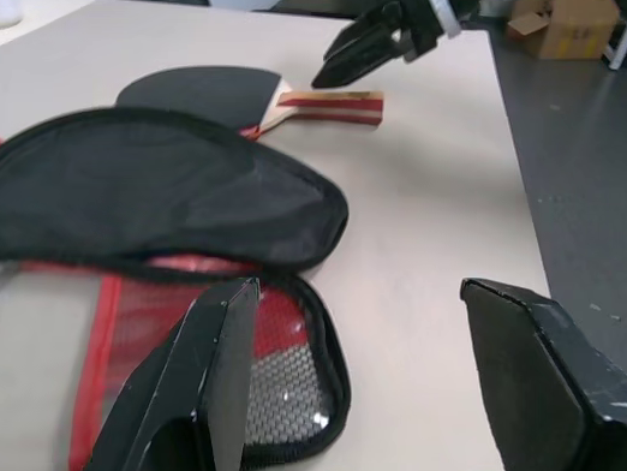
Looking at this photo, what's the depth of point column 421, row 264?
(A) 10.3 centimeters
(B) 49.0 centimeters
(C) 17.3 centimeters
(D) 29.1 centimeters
(D) 29.1 centimeters
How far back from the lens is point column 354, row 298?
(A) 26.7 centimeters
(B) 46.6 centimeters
(A) 26.7 centimeters
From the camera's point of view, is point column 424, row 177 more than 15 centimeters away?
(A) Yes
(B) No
(A) Yes
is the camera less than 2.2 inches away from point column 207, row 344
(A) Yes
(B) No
(B) No
